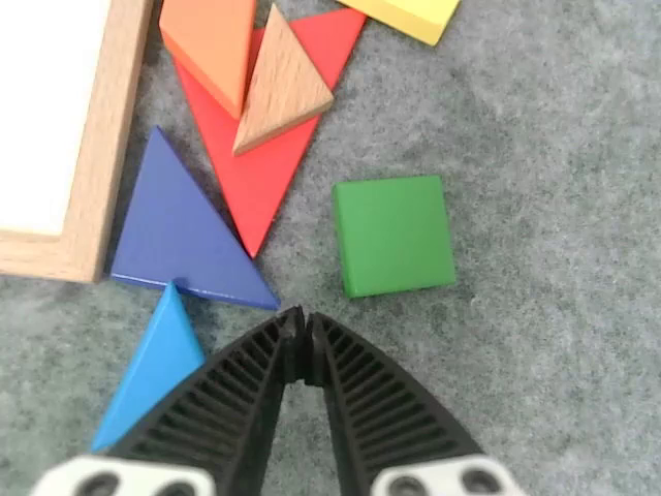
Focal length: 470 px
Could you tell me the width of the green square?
35 millimeters
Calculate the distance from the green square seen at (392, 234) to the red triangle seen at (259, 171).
44 millimeters
